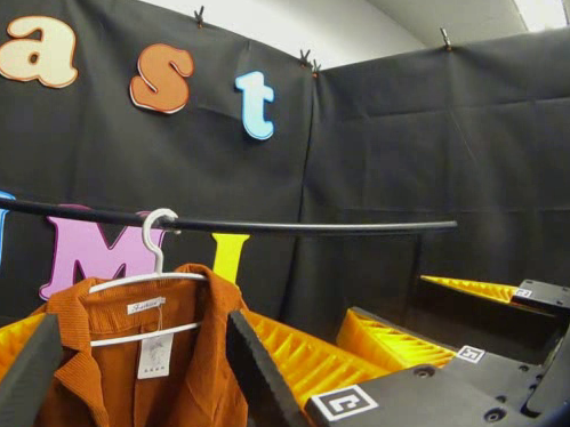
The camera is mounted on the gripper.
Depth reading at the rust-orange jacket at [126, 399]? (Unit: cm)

43cm

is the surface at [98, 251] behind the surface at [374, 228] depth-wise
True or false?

true

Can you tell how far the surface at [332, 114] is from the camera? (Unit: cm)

124cm

